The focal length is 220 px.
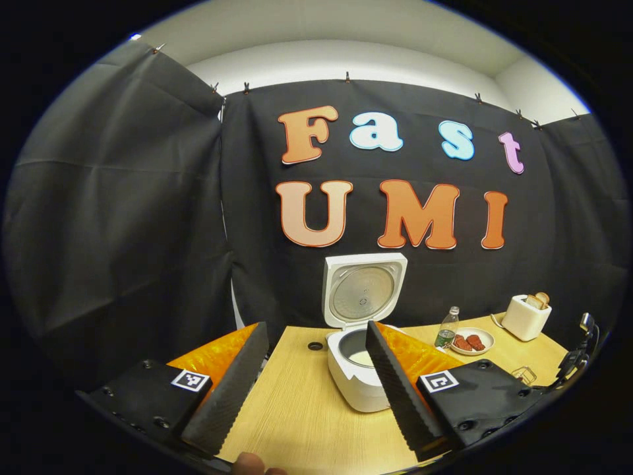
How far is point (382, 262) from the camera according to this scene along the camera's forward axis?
0.52m

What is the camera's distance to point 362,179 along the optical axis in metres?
0.83

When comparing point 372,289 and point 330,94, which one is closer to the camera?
point 372,289

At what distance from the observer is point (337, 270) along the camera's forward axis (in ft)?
1.65

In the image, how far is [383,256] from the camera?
54.7 cm

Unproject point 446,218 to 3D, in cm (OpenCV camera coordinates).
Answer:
(55.6, -9.6, 77.5)

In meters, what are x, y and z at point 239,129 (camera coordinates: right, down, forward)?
(-0.398, -0.631, 0.901)

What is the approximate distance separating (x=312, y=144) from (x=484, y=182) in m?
0.83

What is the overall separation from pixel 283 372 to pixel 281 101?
1303 mm

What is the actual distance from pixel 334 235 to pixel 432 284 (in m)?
0.51

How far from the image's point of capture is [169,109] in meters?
0.53

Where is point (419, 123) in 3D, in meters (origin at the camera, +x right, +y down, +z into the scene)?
(0.476, -0.598, 0.755)

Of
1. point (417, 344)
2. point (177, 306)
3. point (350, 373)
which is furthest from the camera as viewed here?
point (177, 306)

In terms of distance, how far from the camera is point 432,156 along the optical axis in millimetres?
762

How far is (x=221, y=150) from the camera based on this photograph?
917mm

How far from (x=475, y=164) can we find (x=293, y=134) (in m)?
0.87

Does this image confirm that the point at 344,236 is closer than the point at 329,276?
No

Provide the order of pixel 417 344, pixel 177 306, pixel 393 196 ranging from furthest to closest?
pixel 393 196 → pixel 177 306 → pixel 417 344

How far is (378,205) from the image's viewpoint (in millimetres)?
829

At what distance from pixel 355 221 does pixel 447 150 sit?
58.6 centimetres

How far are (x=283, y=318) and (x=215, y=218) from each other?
662mm

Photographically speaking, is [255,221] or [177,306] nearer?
[177,306]

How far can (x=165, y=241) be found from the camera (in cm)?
60.4
